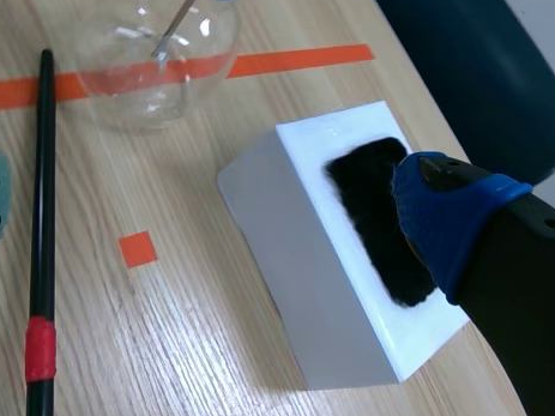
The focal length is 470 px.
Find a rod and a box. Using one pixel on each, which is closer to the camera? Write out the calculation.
Rod: pixel (42, 227), depth: about 24.3 cm
Box: pixel (305, 241), depth: about 27.5 cm
Depths: 24.3 < 27.5
Closer to the camera: rod
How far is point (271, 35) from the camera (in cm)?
43.1
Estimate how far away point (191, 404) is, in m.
0.259
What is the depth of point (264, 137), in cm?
28.3
